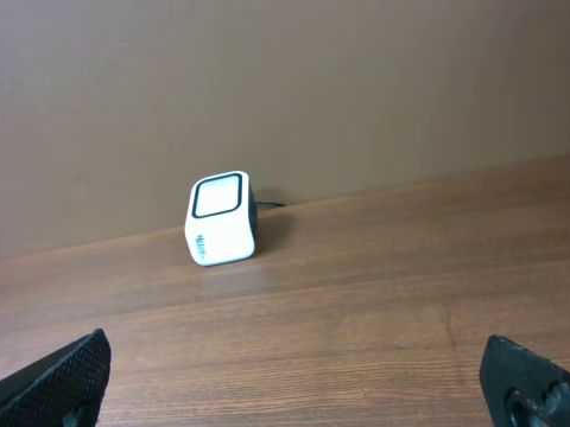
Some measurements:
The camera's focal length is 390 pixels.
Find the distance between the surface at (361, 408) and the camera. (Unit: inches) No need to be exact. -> 11
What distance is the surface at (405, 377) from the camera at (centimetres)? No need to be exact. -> 30
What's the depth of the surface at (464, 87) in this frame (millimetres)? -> 533
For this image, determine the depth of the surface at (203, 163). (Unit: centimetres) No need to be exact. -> 63
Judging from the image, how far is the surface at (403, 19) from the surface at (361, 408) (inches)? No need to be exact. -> 19
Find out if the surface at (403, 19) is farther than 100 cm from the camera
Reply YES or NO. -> NO
